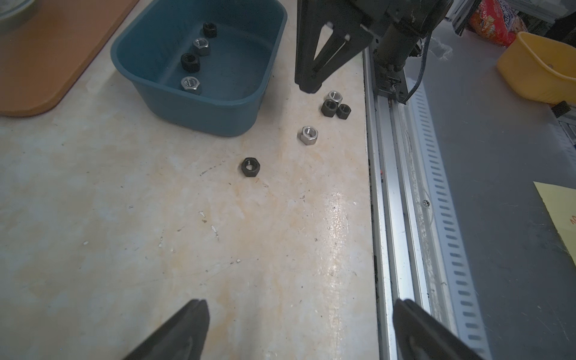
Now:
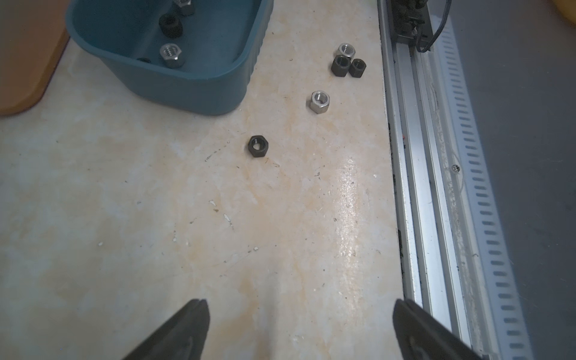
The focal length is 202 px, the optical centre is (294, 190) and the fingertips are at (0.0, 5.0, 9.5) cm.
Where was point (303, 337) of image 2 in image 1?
[276, 353]
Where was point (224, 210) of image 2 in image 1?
[212, 221]
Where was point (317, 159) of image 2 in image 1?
[303, 184]
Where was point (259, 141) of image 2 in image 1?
[252, 163]
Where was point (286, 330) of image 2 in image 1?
[260, 345]
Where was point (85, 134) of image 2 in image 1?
[91, 141]
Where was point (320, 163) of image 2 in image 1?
[305, 187]
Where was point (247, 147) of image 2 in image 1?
[240, 167]
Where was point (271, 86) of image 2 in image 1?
[267, 118]
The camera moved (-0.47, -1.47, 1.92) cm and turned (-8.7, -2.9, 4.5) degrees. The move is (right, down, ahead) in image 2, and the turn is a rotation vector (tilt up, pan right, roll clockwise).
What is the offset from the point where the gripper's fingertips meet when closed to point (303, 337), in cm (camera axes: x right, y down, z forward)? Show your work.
In image 1: (276, 353)
Lens distortion: small
Without the rotation = (276, 353) rotated by (8.7, 2.9, -4.5) degrees = (298, 308)
Disparity in y = 308 - 337 = -29 px
Pixels from centre = 308 - 190 = 118 px
Depth = (focal length * move down - pixels from centre * move ahead) / disparity = (202 * (-1.47) - 118 * 1.92) / (-29) = (-296.94 - 226.56) / (-29) = -523.5 / (-29) = 18.1 cm
Right of the camera ≈ 0.8 cm
Down from the camera ≈ 12.3 cm
From the fingertips = (right, down, depth) - fingertips = (0.8, 12.3, 18.1) - (0.0, 5.0, 9.5) = (0.8, 7.3, 8.6) cm
Would closing now pinch that exact spot? no
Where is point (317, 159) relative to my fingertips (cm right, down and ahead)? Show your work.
In image 1: (303, 184)
Lens distortion: small
Without the rotation = (303, 184) rotated by (8.7, 2.9, -4.5) degrees = (312, 152)
Disparity in y = 152 - 159 = -7 px, too small to triangulate
Depth ≈ 23.9 cm
Right of the camera ≈ 2.7 cm
Down from the camera ≈ -3.4 cm
From the fingertips = (right, down, depth) - fingertips = (2.7, -3.4, 23.9) - (0.0, 5.0, 9.5) = (2.7, -8.4, 14.4) cm
Would closing now pinch that exact spot? no
